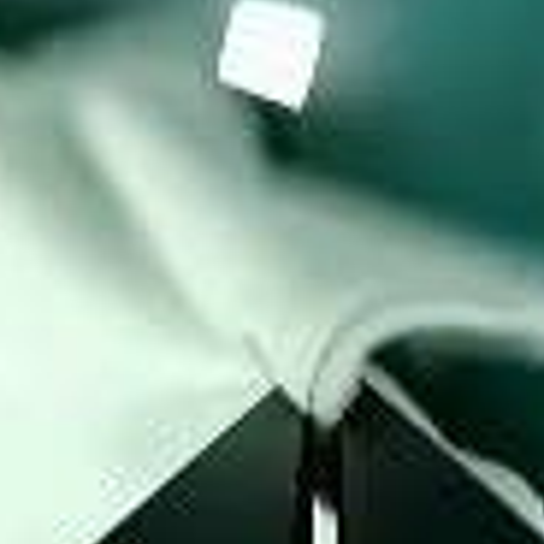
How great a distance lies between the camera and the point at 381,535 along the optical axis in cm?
12.2

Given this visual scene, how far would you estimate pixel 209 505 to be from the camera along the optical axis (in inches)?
5.03

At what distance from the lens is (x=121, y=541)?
12.0 cm

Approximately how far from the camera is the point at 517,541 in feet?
0.395
